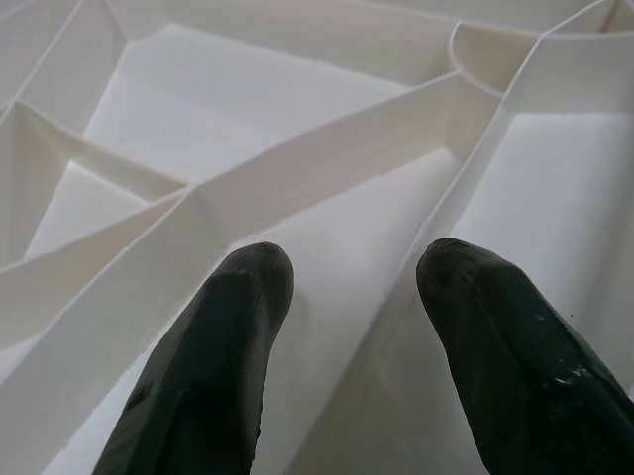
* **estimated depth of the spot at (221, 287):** 0.071 meters
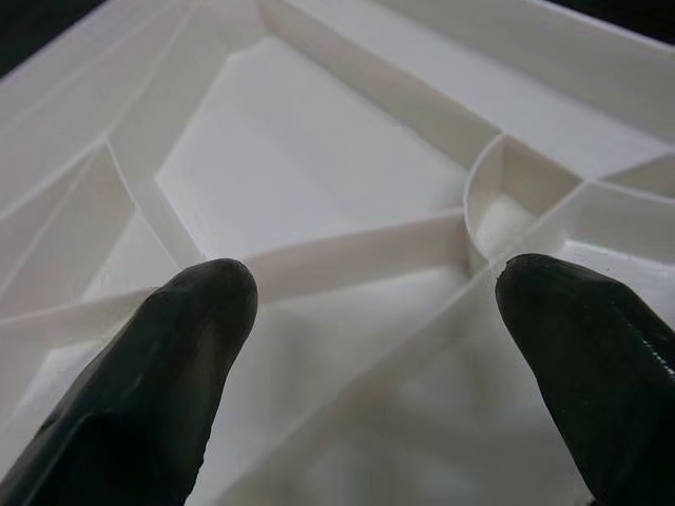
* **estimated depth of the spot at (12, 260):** 0.192 meters
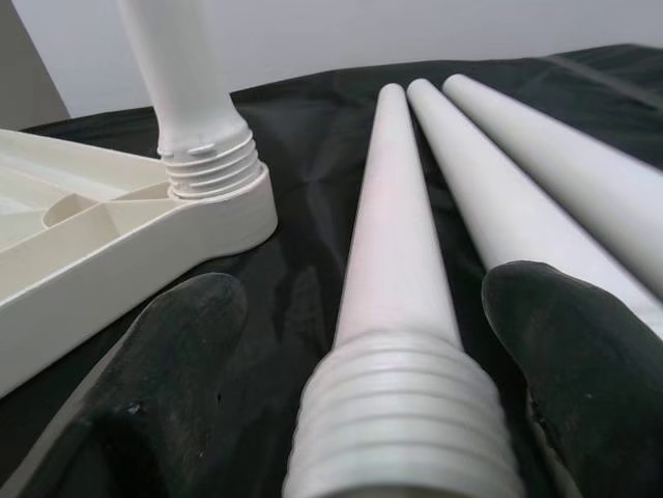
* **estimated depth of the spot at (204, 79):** 0.181 meters
